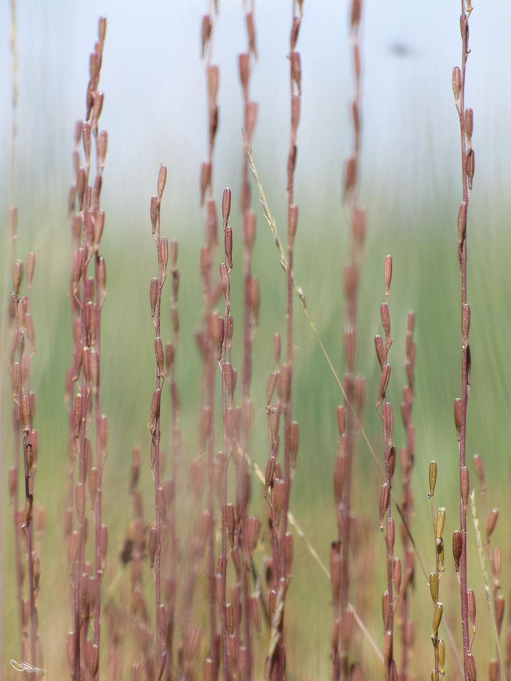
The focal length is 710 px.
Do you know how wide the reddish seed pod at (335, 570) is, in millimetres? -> 2 millimetres
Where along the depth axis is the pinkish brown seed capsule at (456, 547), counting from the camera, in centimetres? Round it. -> 13 centimetres
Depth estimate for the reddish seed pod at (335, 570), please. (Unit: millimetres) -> 129 millimetres
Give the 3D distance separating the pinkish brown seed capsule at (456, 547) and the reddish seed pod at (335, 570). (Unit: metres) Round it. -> 0.02 metres
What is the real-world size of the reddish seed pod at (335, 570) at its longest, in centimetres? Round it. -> 1 centimetre
